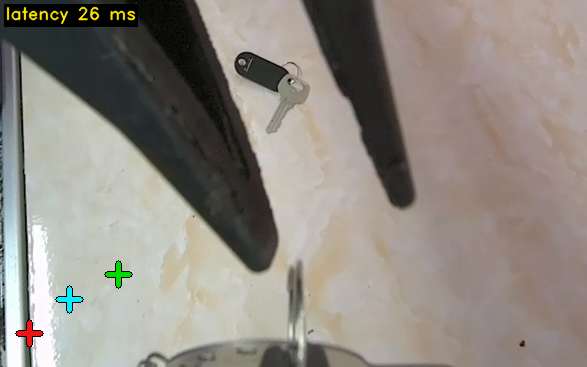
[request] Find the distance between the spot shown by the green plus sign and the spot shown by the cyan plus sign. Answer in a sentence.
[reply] The distance from the spot shown by the green plus sign to the spot shown by the cyan plus sign is 0.032 meters.
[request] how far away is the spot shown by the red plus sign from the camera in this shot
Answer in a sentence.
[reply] The distance from the camera to the spot shown by the red plus sign comes out to 0.328 meters.
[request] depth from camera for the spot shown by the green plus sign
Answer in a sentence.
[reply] The spot shown by the green plus sign appears at a camera distance of 0.343 meters.
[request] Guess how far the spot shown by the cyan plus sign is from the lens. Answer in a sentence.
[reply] The distance between the lens and the spot shown by the cyan plus sign is 0.335 meters.
